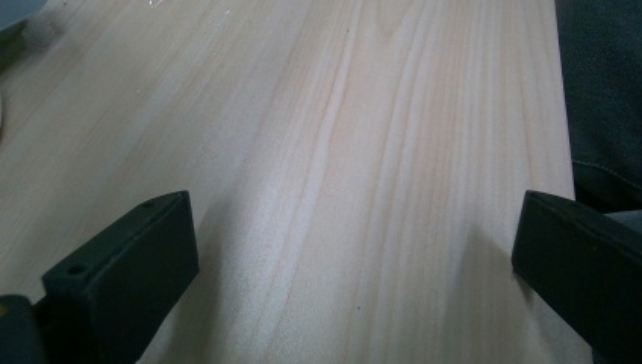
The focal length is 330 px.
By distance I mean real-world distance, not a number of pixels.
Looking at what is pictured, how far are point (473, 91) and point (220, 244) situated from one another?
0.363 ft

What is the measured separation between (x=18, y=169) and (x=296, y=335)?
0.11 m

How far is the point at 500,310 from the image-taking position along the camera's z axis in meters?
0.09

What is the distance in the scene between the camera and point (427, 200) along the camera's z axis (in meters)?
0.11

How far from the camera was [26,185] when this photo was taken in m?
0.11

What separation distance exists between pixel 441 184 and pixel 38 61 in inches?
6.52

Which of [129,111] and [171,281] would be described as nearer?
[171,281]

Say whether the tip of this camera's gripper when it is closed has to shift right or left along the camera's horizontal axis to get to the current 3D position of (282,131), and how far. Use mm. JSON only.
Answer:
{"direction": "left", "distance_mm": 24}

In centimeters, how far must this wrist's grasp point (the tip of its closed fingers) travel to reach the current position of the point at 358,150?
1.9

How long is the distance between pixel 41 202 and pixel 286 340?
9.1 centimetres

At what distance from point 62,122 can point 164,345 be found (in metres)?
0.09

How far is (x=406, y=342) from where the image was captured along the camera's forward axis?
0.09 metres

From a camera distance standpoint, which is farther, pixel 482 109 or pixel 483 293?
pixel 482 109

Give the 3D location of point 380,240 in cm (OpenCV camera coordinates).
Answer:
(1.8, 1.8, 10.2)

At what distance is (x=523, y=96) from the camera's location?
0.425 feet

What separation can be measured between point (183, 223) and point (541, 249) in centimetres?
8.5

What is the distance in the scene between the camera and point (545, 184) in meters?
0.11

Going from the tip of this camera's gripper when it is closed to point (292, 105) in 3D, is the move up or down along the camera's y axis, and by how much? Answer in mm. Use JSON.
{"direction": "up", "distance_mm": 37}

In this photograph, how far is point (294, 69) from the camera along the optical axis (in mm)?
134

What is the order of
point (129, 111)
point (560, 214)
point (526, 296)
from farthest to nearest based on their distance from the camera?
1. point (129, 111)
2. point (526, 296)
3. point (560, 214)

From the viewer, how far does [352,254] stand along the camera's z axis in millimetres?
100

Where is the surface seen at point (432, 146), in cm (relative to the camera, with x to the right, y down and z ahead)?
(4.0, -1.3, 11.8)

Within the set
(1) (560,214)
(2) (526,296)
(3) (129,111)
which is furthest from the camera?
(3) (129,111)

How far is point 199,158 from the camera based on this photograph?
0.11m

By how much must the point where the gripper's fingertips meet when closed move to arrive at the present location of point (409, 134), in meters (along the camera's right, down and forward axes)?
(0.023, -0.025, 0.007)

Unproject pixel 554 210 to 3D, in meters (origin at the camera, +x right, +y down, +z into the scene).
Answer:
(0.052, 0.006, 0.073)

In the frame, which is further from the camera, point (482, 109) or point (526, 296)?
point (482, 109)
